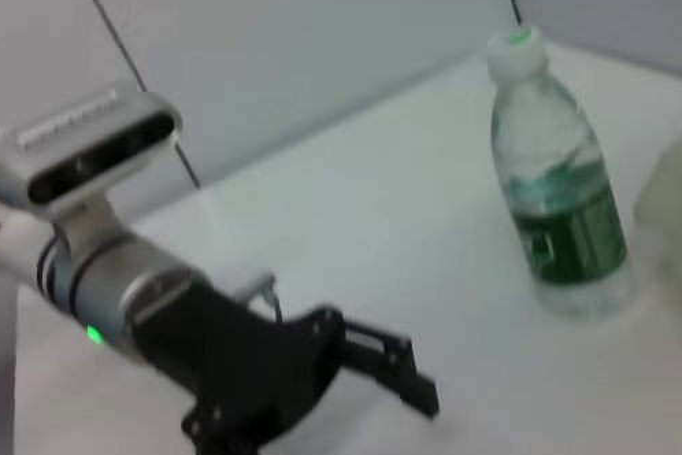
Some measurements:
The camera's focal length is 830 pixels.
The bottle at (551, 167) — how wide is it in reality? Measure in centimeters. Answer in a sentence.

The estimated width of the bottle at (551, 167) is 5.6 centimeters.

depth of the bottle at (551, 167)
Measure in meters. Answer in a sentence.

The camera sees the bottle at (551, 167) at a depth of 0.440 meters.

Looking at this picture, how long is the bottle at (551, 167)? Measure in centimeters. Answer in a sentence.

The estimated length of the bottle at (551, 167) is 17.7 centimeters.

